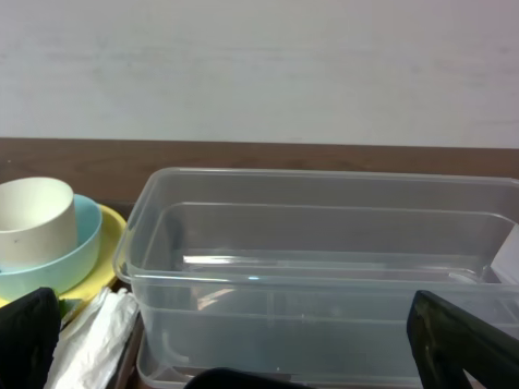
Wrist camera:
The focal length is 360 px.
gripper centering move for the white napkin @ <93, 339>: Left: 97 millimetres and down: 128 millimetres.
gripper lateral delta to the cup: Left: 183 millimetres.
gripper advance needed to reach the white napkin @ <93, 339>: 111 millimetres.
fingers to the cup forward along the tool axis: 196 millimetres.
